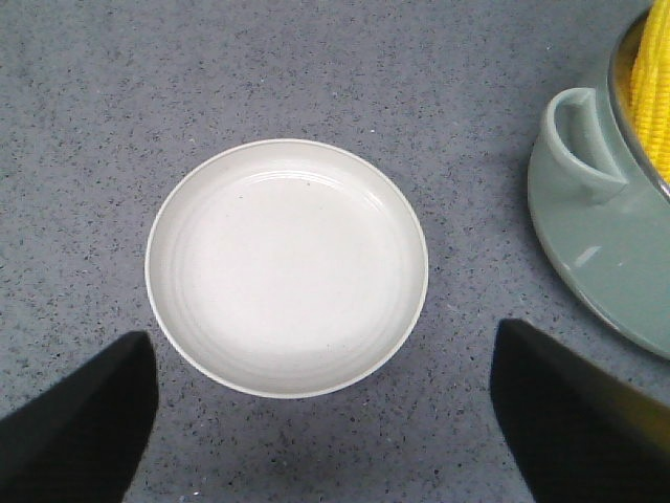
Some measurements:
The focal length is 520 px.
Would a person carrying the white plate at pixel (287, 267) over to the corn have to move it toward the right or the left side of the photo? Right.
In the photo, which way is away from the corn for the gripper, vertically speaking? Down.
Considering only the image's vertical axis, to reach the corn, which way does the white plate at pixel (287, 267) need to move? Up.
